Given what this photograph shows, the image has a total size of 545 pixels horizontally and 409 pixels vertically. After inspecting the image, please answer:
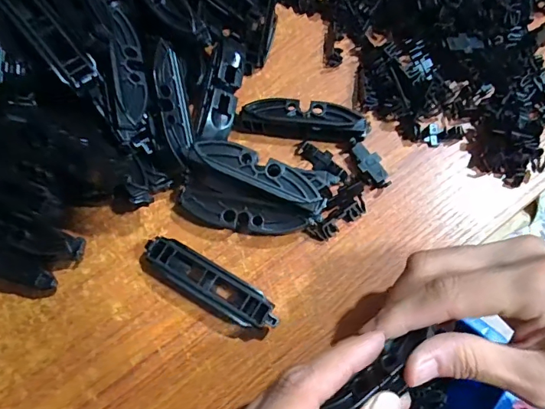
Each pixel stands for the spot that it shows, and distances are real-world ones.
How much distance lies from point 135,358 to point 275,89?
0.591ft

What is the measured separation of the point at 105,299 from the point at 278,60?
18.2 cm

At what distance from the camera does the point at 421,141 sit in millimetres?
274

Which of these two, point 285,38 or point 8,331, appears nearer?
point 8,331

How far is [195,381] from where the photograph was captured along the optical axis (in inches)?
9.60

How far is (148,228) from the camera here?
27.0cm

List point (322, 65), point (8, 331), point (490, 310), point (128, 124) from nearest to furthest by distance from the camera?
point (490, 310) → point (128, 124) → point (8, 331) → point (322, 65)

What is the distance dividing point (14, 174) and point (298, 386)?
0.624ft

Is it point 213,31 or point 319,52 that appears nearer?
point 213,31

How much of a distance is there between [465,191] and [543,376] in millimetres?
123

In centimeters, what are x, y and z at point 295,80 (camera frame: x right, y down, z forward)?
(1.5, -8.1, 29.4)

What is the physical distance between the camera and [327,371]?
0.17m

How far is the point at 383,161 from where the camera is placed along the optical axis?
27.3 cm

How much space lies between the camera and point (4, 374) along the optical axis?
0.25 meters

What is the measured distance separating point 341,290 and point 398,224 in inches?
2.05

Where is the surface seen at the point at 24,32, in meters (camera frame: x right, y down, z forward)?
(-0.127, -0.088, 0.242)

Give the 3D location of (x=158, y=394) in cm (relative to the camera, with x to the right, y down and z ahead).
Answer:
(-6.0, 10.1, 24.3)

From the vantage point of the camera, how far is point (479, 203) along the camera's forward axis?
262mm

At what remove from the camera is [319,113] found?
0.27m

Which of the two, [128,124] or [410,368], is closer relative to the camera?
[410,368]

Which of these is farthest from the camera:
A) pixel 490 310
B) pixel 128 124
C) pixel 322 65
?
pixel 322 65

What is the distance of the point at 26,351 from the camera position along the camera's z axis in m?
0.25

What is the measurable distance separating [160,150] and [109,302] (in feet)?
0.29
